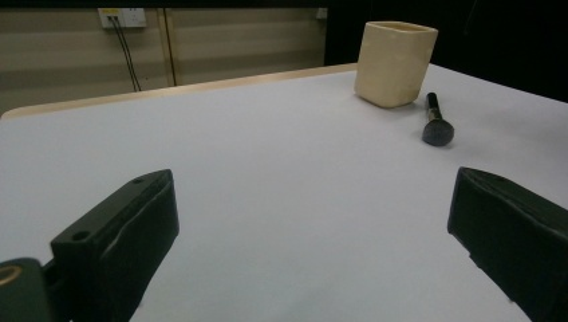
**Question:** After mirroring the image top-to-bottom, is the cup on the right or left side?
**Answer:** right

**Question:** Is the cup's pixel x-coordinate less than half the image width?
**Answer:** no

